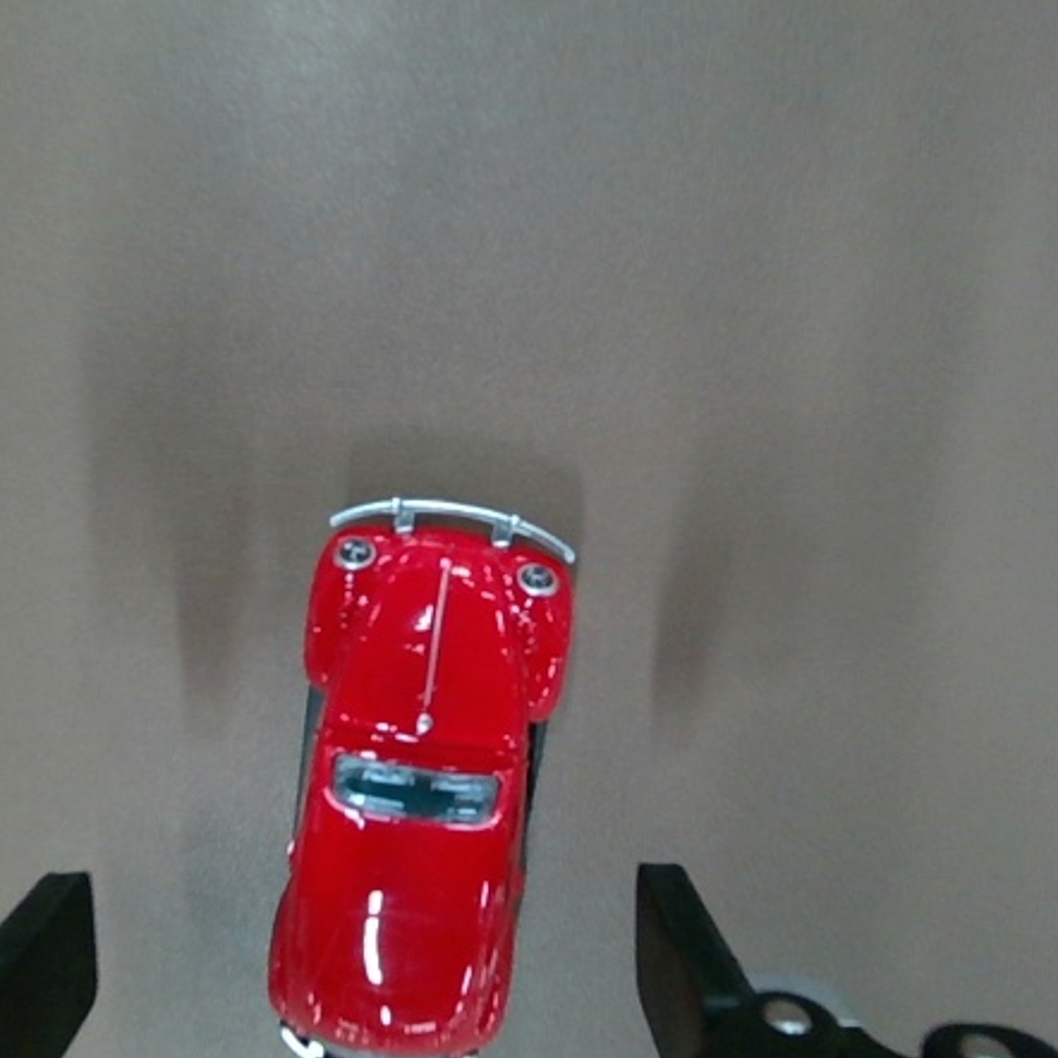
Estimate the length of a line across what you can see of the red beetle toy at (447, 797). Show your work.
True size ≈ 3.5 cm
Endpoints: (303, 774), (527, 811)
Apparent size = √((527 - 303)² + (811 - 774)²) = 227 px
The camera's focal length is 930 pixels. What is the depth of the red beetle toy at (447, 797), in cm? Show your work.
Depth = focal length × true size / apparent size = 930 × 3.5 / 227 = 14.3 cm
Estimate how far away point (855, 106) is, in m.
0.15
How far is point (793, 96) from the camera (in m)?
0.15
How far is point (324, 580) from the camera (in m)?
0.15
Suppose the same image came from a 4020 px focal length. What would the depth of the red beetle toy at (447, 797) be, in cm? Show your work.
Depth = focal length × true size / apparent size = 4020 × 3.5 / 227 = 62.0 cm
